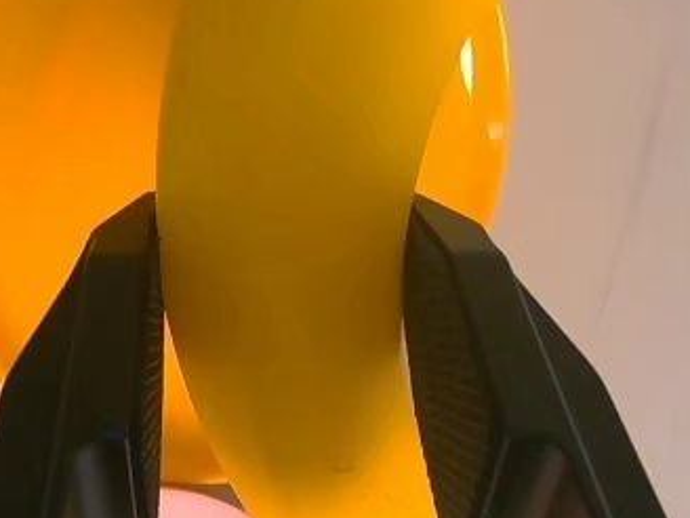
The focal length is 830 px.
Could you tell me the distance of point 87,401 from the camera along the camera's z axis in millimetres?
83

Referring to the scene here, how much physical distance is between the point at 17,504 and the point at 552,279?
0.317m

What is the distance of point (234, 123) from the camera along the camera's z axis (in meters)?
0.099

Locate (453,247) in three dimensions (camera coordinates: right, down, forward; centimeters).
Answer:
(1.4, -0.2, 11.0)

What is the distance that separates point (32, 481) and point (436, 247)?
59 mm

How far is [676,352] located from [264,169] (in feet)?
1.292

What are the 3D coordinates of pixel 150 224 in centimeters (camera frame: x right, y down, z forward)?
(-2.7, -0.5, 11.4)

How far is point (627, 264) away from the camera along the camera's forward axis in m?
0.406

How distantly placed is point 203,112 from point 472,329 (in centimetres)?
4.1

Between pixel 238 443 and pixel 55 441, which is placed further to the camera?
pixel 238 443

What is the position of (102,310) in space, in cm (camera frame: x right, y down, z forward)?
(-2.8, 0.6, 9.4)

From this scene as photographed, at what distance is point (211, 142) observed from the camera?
100mm

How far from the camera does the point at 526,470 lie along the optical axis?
8.9 cm

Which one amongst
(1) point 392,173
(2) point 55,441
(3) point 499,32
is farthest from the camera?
(3) point 499,32

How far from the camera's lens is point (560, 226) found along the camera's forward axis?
1.196ft

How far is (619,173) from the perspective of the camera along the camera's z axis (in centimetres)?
38.7

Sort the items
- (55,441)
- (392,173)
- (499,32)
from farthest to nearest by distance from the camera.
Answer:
(499,32), (392,173), (55,441)

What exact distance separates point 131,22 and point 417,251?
0.125 meters

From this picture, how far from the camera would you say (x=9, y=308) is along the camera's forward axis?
0.658ft

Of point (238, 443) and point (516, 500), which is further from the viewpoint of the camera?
point (238, 443)

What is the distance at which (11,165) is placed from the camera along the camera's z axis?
0.190 m

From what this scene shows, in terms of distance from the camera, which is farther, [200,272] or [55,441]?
[200,272]

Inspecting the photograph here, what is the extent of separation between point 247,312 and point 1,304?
0.114 metres
